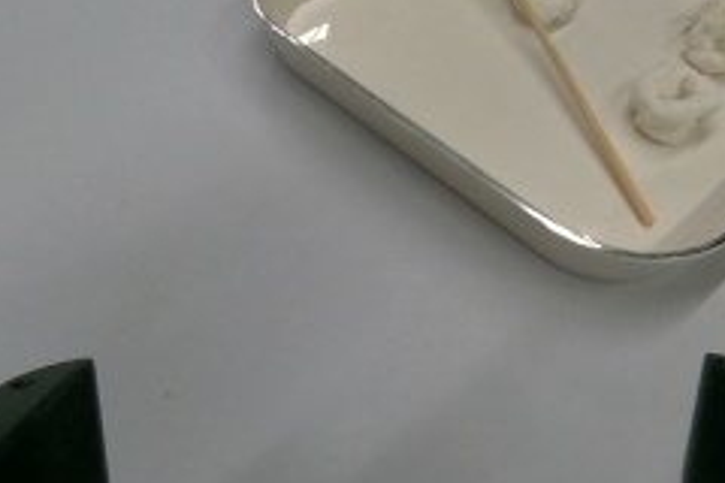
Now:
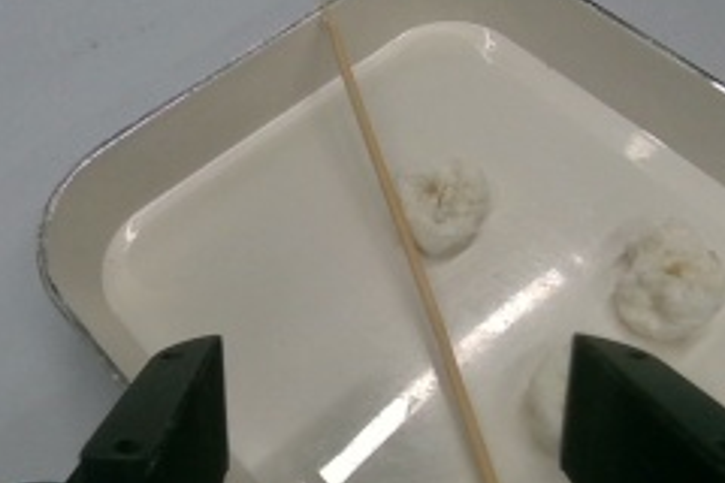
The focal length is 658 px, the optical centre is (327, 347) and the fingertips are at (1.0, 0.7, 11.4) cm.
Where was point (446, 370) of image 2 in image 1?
[568, 90]
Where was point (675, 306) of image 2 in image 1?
out of view
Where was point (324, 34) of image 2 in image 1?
out of view
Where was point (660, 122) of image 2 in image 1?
out of view
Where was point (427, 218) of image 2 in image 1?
out of view
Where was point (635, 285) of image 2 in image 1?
[702, 33]
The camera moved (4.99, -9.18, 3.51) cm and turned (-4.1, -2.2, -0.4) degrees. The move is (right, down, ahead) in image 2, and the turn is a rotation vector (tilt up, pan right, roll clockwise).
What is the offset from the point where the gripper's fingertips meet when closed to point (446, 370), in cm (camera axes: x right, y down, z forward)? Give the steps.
Match in image 1: (568, 90)
Lens distortion: small
Without the rotation = (568, 90) rotated by (4.1, 2.2, 0.4) degrees = (607, 31)
Disparity in y = 31 − 370 = -339 px
Pixels from centre = 31 − 347 = -316 px
Depth = (focal length × move down − pixels from centre × move ahead) ÷ disparity = (658 × (-9.18) − (-316) × 3.51) ÷ (-339) = (-6040.44 − (-1109.16)) ÷ (-339) = -4931.28 ÷ (-339) = 14.5 cm
Right of the camera = (x − centre x) × depth ÷ focal length = (446 − 327) × 14.5 ÷ 658 = 2.6 cm
Down from the camera = (y − centre y) × depth ÷ focal length = (370 − 347) × 14.5 ÷ 658 = 0.5 cm
From the fingertips = (right, down, depth) − fingertips = (2.6, 0.5, 14.5) − (1.0, 0.7, 11.4) = (1.6, -0.2, 3.1) cm
Between the fingers? no
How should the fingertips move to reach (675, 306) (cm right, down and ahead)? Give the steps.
Match in image 1: out of view, so can't triangulate
Depth by eye ≈ 14.1 cm
Right of the camera = (x − centre x) × depth ÷ focal length = (675 − 327) × 14.1 ÷ 658 = 7.5 cm
Down from the camera = (y − centre y) × depth ÷ focal length = (306 − 347) × 14.1 ÷ 658 = -0.9 cm
From the fingertips = (right, down, depth) − fingertips = (7.5, -0.9, 14.1) − (1.0, 0.7, 11.4) = (6.5, -1.6, 2.7) cm
Between the fingers? no
